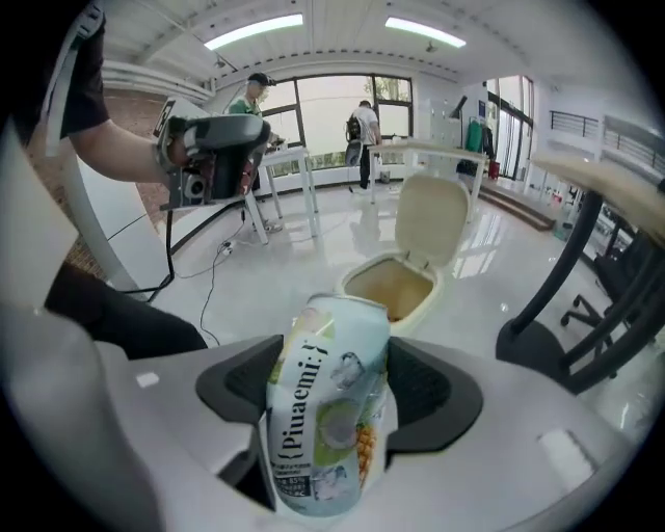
Is the surface at (447, 133) out past 5 meters from the camera? (yes/no)

no

Is the surface at (348, 246) out past 0.83 meters from the camera? (yes/no)

yes

Is the bin located at (366, 280) out past 0.2 meters from the camera? (yes/no)

yes

Is the surface at (208, 296) out past 0.7 meters from the camera? (yes/no)

yes

Is the surface at (232, 253) out past 3 meters from the camera? (yes/no)

no

Is the surface at (213, 213) out past 1.2 meters from the camera? (yes/no)

yes

